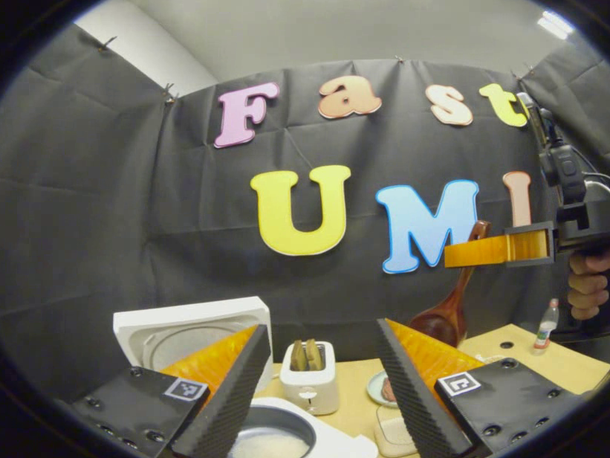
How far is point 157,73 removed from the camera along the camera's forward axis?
1.168 m

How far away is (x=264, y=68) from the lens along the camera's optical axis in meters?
1.948

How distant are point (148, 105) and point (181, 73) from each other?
43.75 inches

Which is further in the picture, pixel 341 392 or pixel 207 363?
pixel 341 392

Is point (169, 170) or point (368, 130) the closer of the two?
point (368, 130)

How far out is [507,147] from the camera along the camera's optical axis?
617 mm

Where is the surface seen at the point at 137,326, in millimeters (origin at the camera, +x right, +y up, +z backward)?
(-228, -150, -235)

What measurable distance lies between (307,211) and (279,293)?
0.336m

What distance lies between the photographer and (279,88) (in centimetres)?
86.7

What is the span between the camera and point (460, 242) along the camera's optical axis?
2.169 feet

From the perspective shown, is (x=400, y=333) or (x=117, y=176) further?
(x=117, y=176)

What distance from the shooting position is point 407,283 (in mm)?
720

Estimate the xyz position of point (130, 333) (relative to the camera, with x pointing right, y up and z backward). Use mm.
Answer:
(-237, -160, -225)

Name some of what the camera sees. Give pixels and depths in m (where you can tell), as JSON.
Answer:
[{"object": "white holder", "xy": [308, 380], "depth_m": 0.454}, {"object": "pale tray", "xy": [393, 432]}, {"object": "wooden table", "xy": [507, 346]}, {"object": "little bottle", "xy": [549, 325]}, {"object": "dark wooden spoon", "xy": [447, 313]}, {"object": "small plate", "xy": [383, 386], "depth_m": 0.530}]

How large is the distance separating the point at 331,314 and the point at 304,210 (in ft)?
1.389

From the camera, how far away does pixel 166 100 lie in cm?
95.2

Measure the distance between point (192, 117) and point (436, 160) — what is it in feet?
3.546

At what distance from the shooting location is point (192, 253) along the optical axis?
2.777ft
